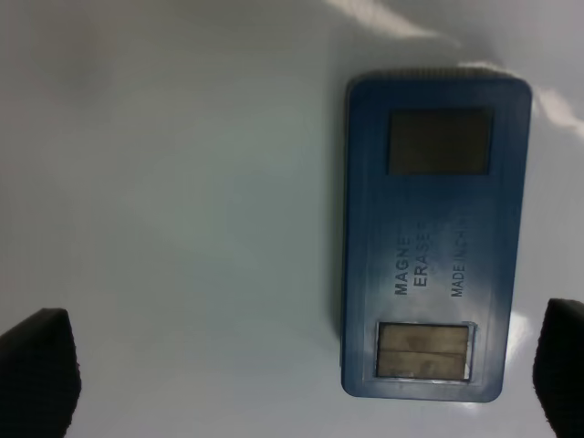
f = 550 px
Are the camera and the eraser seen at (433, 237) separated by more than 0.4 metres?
no
